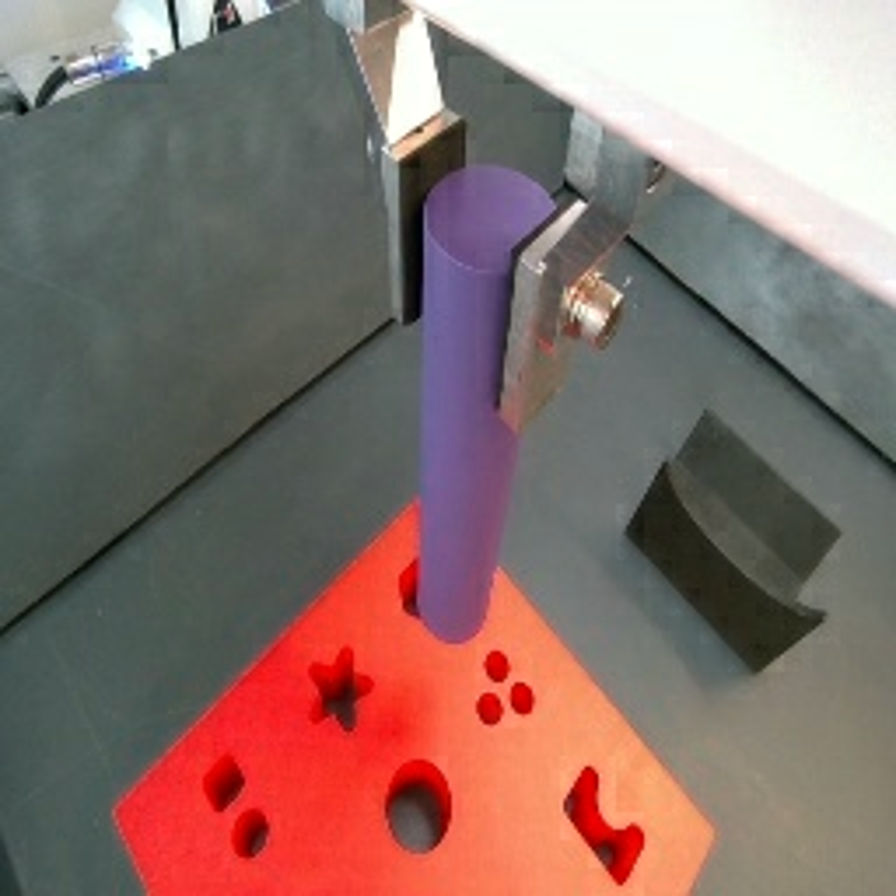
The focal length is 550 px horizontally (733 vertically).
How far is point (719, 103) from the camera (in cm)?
6.5
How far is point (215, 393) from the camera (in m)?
0.418
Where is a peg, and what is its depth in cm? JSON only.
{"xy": [467, 407], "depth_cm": 15.6}
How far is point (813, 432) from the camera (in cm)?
50.1
